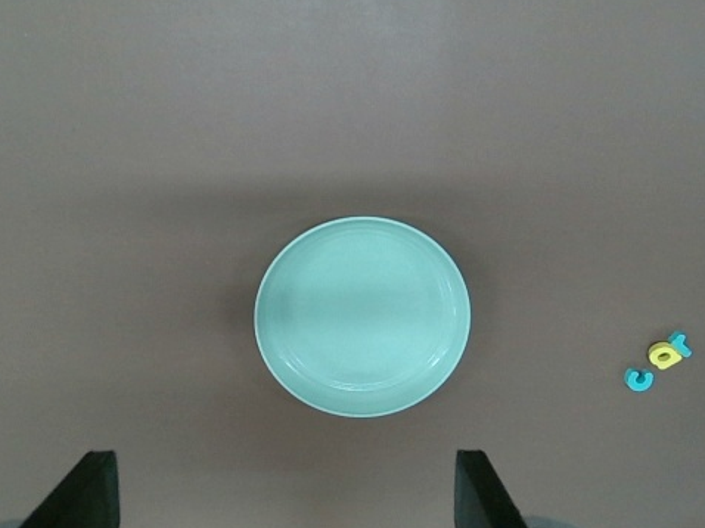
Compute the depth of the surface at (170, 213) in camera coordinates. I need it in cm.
52 centimeters
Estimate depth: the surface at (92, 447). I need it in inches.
23 inches
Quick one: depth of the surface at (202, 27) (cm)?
47 centimeters
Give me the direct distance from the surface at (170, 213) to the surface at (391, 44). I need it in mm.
246 millimeters
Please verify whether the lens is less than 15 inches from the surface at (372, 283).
no
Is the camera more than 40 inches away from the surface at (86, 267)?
no
